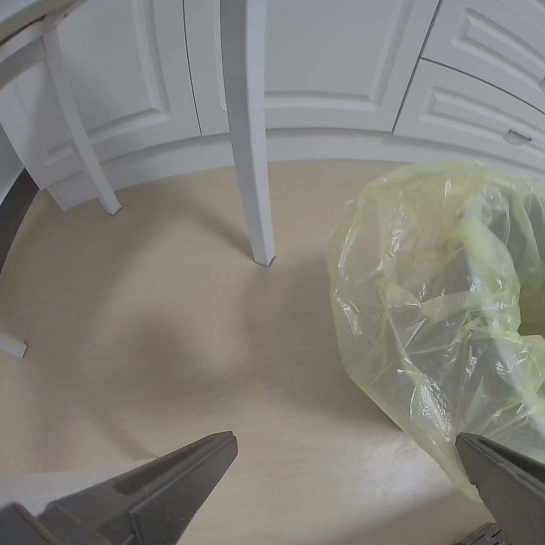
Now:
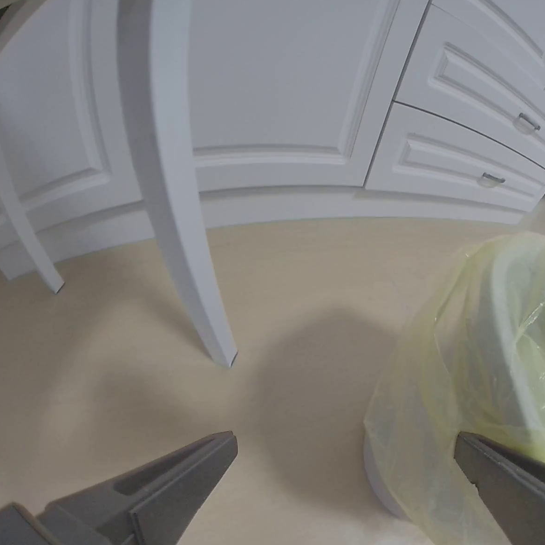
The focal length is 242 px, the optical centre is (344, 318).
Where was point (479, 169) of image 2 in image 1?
[504, 125]
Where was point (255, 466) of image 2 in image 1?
[282, 342]
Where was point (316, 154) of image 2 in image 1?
[350, 101]
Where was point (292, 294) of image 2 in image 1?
[324, 217]
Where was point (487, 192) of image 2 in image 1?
[513, 148]
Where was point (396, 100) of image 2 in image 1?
[422, 57]
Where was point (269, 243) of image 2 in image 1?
[305, 177]
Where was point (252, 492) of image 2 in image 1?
[276, 363]
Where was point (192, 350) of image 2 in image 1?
[237, 254]
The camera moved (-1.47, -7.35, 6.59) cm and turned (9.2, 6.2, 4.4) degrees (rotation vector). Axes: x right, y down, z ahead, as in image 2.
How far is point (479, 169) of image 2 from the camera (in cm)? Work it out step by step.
In image 1: (504, 125)
Lens distortion: too large to triangulate
Estimated depth ≈ 51.4 cm
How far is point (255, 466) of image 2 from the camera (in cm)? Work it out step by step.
In image 1: (282, 342)
Lens distortion: too large to triangulate
Estimated depth ≈ 23.4 cm
